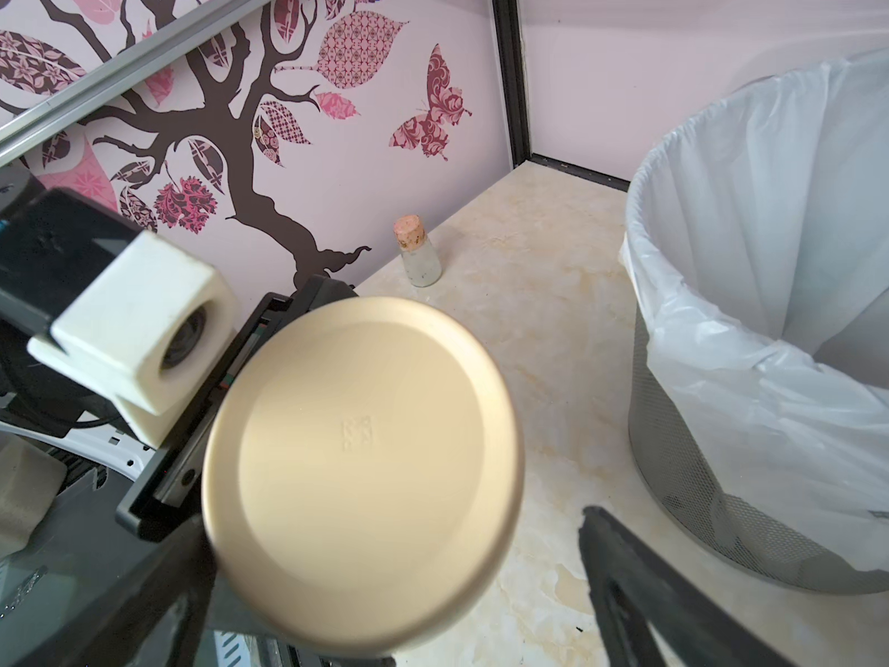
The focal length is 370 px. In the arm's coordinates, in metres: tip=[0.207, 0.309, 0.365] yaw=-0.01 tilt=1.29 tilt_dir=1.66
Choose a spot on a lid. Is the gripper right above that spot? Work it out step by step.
Lid: at (362, 467)
Spot straight below the gripper: (400, 534)
Gap right in the picture ≈ -0.004 m
Gap up in the picture ≈ 0.009 m
Picture right, in the arm's axes = (cos(yaw), sin(yaw)) = (cos(-0.01), sin(-0.01)) = (1.000, -0.010)
Picture up, in the arm's axes = (-sin(yaw), cos(yaw)) = (0.010, 1.000)
Move = gap right × picture right + gap up × picture up = -0.004 × (1.000, -0.010) + 0.009 × (0.010, 1.000) = (-0.004, 0.009) m
New position = tip + move = (0.207, 0.309) + (-0.004, 0.009) = (0.203, 0.318) m
Distance to move = √((-0.004)² + 0.009²) = 0.010 m
Lined up (within 0.02 m)? 0.010 < 0.02, so yes
